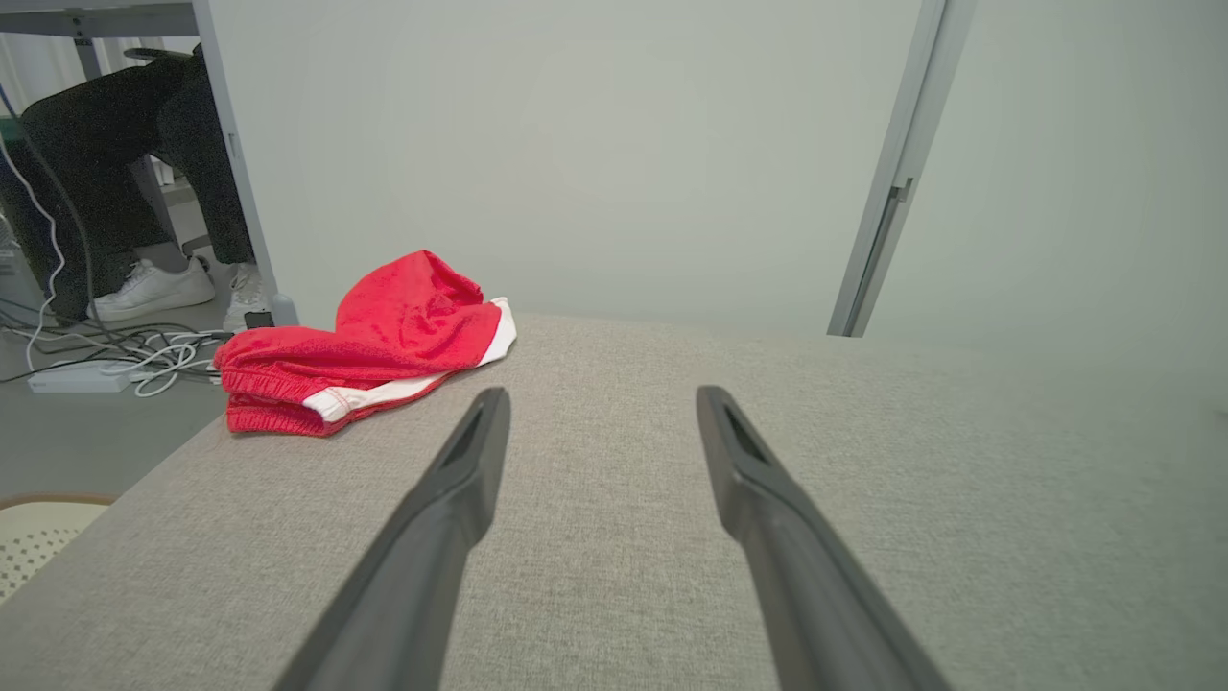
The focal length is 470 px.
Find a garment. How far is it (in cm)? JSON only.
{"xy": [309, 377], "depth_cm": 32.1}
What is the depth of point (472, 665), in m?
0.184
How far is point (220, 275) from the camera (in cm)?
127.6
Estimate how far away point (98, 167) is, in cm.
92.5
